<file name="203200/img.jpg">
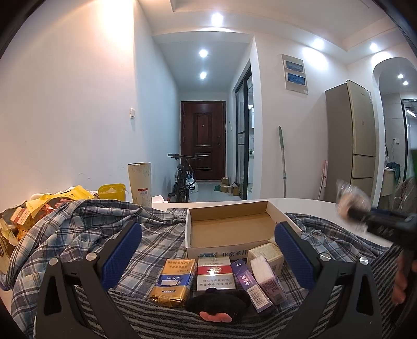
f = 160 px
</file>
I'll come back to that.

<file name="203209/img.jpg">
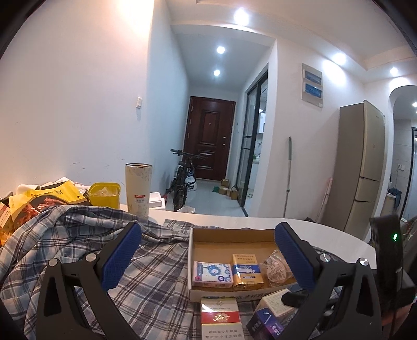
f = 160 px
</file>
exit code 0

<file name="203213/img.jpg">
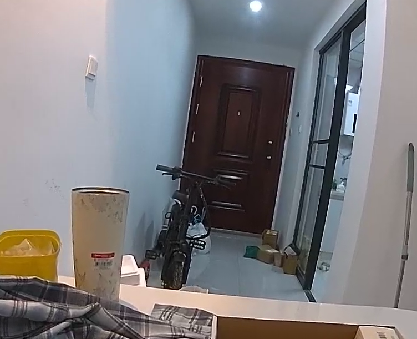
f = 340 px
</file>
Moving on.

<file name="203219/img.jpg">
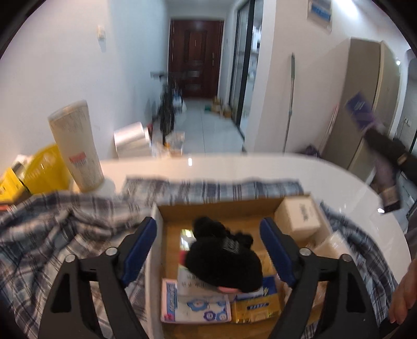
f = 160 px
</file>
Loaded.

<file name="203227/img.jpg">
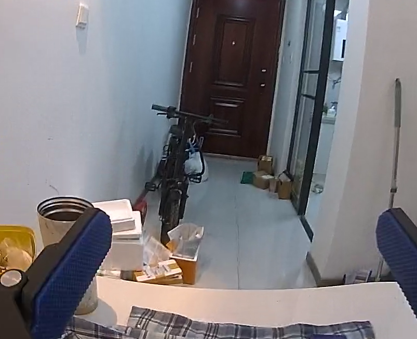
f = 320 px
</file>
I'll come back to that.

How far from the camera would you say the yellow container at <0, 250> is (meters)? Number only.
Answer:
0.41
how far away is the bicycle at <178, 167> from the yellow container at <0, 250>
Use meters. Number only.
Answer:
2.11
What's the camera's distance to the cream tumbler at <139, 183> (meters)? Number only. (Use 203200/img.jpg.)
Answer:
0.48
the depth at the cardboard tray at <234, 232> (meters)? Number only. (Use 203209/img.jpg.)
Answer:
0.37
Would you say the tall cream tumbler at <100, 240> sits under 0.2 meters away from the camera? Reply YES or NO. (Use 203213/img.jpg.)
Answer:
NO
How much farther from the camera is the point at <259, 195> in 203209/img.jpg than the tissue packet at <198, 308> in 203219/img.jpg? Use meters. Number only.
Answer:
1.54
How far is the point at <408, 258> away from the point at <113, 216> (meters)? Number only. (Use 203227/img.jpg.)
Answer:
1.37
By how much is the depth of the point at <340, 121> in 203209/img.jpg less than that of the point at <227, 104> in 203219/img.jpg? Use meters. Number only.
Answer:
1.46
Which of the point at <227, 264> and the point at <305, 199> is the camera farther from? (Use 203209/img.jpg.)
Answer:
point at <305, 199>
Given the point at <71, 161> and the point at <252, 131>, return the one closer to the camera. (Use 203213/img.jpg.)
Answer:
point at <71, 161>
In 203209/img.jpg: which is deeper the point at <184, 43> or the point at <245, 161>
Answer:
point at <245, 161>
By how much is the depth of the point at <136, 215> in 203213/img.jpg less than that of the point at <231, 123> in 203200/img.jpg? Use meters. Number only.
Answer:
1.20
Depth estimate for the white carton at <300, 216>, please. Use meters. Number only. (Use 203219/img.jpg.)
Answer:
0.18
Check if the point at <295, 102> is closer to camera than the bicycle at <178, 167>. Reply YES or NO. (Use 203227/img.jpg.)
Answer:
NO
